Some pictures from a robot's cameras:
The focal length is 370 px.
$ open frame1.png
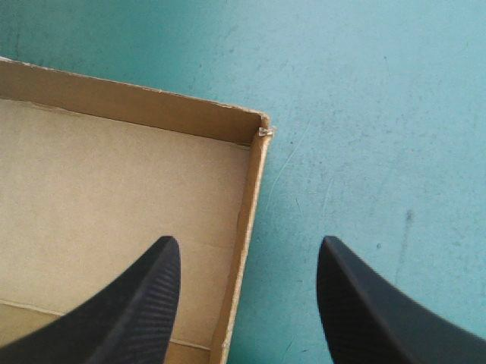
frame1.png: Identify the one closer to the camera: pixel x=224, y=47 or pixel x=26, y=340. pixel x=26, y=340
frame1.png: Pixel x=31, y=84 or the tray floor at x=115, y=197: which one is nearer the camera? pixel x=31, y=84
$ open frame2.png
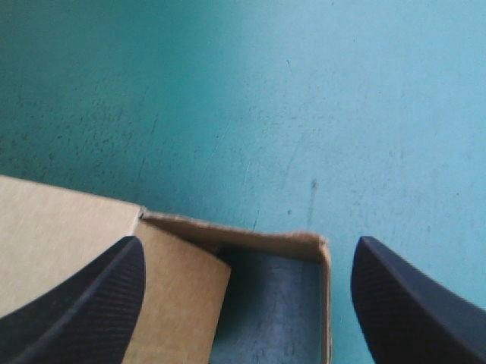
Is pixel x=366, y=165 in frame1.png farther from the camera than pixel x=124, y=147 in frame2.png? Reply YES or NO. NO
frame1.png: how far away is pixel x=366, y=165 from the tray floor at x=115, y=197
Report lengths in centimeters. about 22.3 centimeters
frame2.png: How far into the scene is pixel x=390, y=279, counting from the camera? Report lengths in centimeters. about 9.4 centimeters
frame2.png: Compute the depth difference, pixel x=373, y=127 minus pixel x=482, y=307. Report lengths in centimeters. about 6.3 centimeters
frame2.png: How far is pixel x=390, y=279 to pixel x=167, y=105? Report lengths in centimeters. about 38.3 centimeters
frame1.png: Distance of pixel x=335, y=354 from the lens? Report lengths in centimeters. about 10.3 centimeters
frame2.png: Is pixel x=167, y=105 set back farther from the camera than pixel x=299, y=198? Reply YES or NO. YES
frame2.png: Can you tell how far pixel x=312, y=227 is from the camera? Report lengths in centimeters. about 37.3 centimeters
